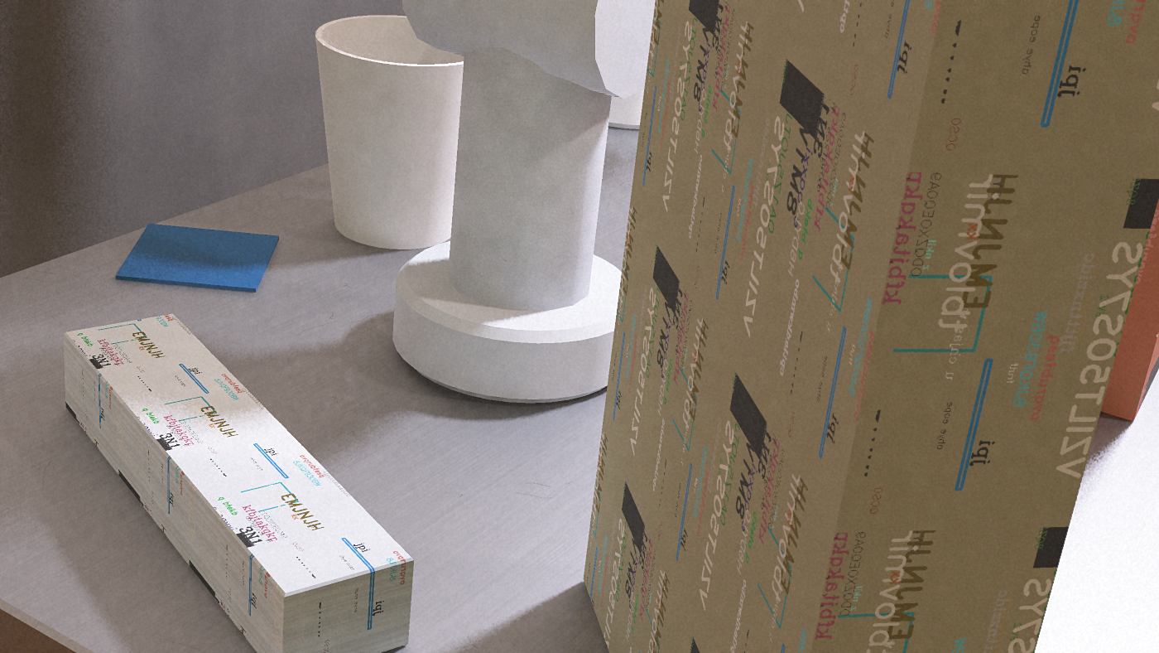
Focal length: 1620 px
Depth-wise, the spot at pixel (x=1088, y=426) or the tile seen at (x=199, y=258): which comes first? spot at pixel (x=1088, y=426)
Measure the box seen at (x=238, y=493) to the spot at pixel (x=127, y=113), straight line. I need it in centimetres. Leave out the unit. 76.2
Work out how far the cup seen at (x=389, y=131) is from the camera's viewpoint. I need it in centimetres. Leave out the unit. 80.4
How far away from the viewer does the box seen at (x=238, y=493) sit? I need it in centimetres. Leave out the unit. 55.0
